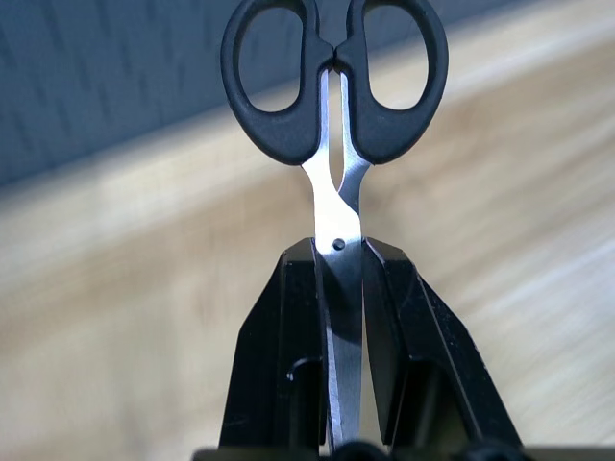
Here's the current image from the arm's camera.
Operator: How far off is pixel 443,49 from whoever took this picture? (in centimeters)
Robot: 10.0 centimeters
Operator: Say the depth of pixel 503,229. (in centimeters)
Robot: 23.5 centimeters
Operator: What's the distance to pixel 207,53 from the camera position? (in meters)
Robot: 0.250 meters
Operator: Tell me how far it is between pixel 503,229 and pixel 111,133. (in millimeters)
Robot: 266 millimeters
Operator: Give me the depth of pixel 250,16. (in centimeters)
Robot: 9.9 centimeters
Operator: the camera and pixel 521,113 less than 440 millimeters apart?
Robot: yes
